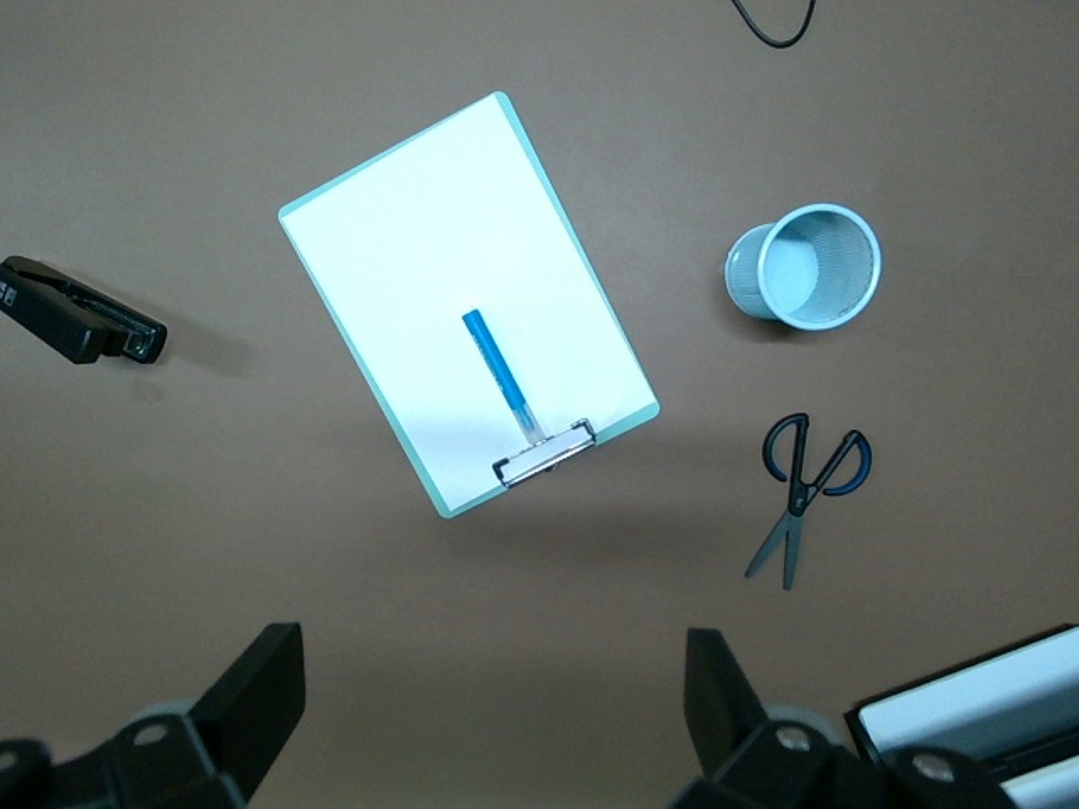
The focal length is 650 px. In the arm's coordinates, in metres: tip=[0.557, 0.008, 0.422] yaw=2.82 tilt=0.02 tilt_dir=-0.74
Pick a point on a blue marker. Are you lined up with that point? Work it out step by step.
Blue marker: pixel (474, 319)
Going straight down, the gripper lands at: (534, 423)
Gap right in the image ≈ -0.049 m
Gap up in the image ≈ 0.092 m
Image right, in the arm's axes = (cos(yaw), sin(yaw)) = (cos(2.82), sin(2.82)) = (-0.949, 0.316)
Image up, in the arm's axes = (-sin(yaw), cos(yaw)) = (-0.316, -0.949)
Move = gap right · image right + gap up · image up = -0.049 · (-0.949, 0.316) + 0.092 · (-0.316, -0.949) = (0.017, -0.103) m
New position = tip + move = (0.557, 0.008) + (0.017, -0.103) = (0.574, -0.095) m
Length of the move = √(0.017² + (-0.103)²) = 0.104 m
Lined up (within 0.02 m)? 0.104 ≥ 0.02, so no
